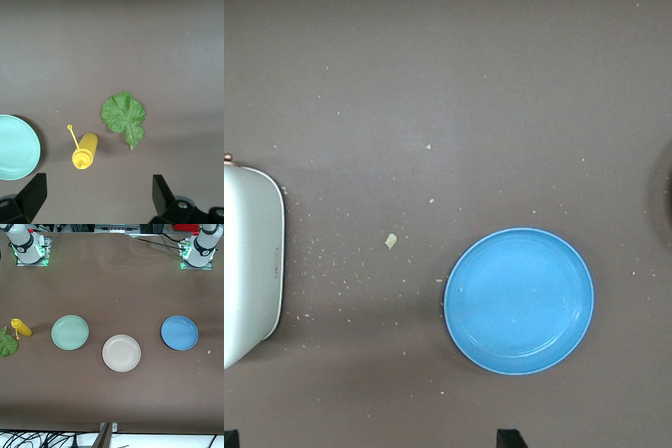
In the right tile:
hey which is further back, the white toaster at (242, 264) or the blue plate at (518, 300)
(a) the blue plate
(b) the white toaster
(a)
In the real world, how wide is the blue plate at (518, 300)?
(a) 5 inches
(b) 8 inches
(b)
